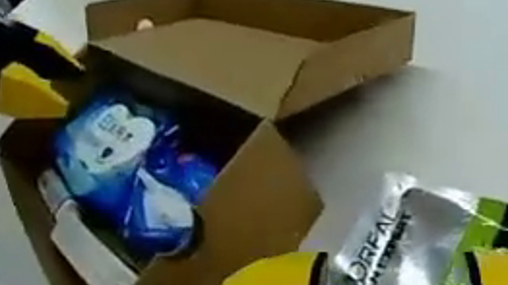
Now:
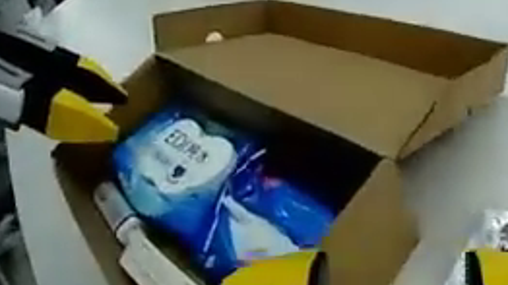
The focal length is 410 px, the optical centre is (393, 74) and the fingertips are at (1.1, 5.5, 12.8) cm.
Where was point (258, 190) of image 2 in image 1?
[171, 164]
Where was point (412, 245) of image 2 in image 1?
[315, 213]
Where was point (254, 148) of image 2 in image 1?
[168, 125]
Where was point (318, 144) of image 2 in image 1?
[223, 116]
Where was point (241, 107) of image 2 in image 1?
[160, 87]
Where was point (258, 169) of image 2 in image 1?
[173, 145]
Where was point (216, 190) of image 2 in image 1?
[134, 166]
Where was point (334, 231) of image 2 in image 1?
[212, 190]
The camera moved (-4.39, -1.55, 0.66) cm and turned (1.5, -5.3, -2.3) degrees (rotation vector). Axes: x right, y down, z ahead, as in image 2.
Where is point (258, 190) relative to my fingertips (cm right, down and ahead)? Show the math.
Match in image 1: (171, 164)
Lens distortion: too large to triangulate
Depth ≈ 26.0 cm
Right of the camera ≈ -9.2 cm
Down from the camera ≈ 7.9 cm
Offset = (right, down, depth) - fingertips = (-9.2, 7.9, 26.0) - (1.1, 5.5, 12.8) = (-10.3, 2.4, 13.2) cm
Between the fingers? no
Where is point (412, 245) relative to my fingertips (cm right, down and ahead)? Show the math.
Match in image 1: (315, 213)
Lens distortion: too large to triangulate
Depth ≈ 24.5 cm
Right of the camera ≈ 1.2 cm
Down from the camera ≈ 10.9 cm
Offset = (right, down, depth) - fingertips = (1.2, 10.9, 24.5) - (1.1, 5.5, 12.8) = (0.1, 5.4, 11.7) cm
Between the fingers? no
